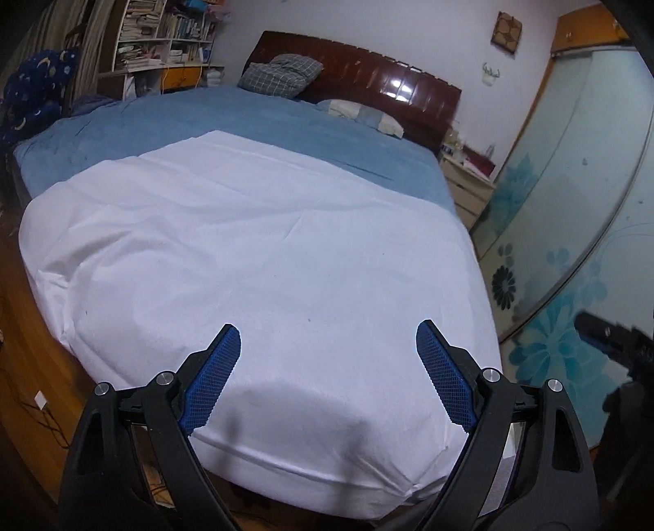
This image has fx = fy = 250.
How far does the camera sit from pixel [149, 264]? Use inches. No need to be exact. Maybe 10in.
Less than 31in from the camera: is that where the bed @ [253, 253] is? yes
What's the range from the camera to pixel [309, 111]? Use inches. No need to be exact. Somewhere near 55in.
Compute the norm of the vector from pixel [309, 276] to the bed @ [253, 253]. Use inches. No need to be exact. My estimate is 3in.
Looking at this photo, what's the depth of pixel [160, 344]? Use inches. No need to be exact. The camera is 7in from pixel [160, 344].
Does pixel [496, 165] or pixel [521, 192] sit farther from the camera? Pixel [496, 165], by depth.
How long would a straight line from pixel [521, 192] to pixel [496, 165] be? Use inches. No need to be exact. It comes to 24in.
